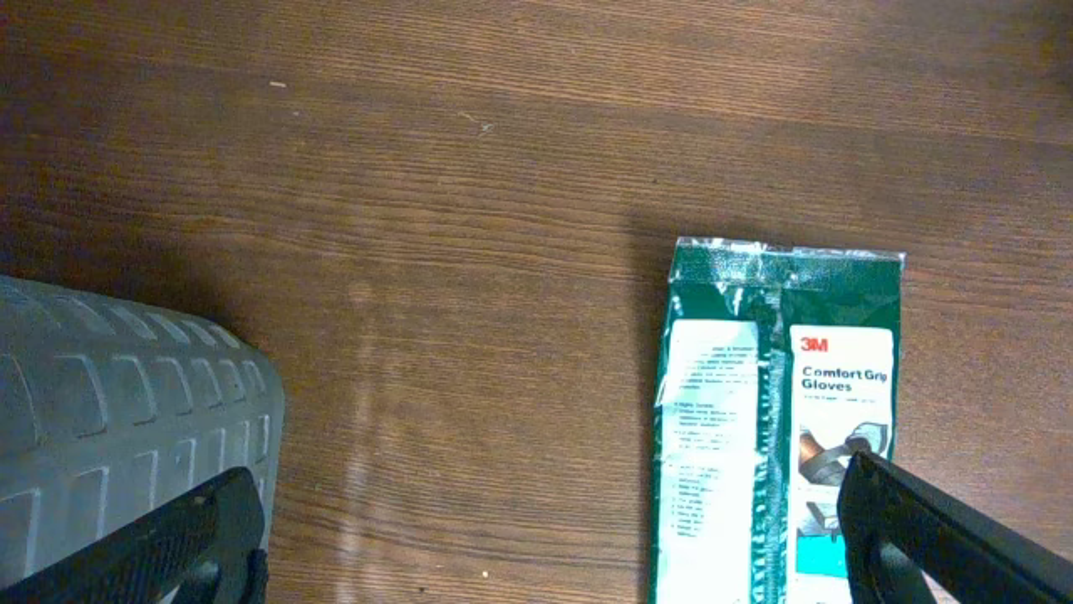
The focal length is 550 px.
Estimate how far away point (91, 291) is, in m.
0.318
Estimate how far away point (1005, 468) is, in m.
0.306
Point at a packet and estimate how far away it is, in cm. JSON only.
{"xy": [777, 383], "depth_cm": 29.7}
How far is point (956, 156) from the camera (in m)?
0.317
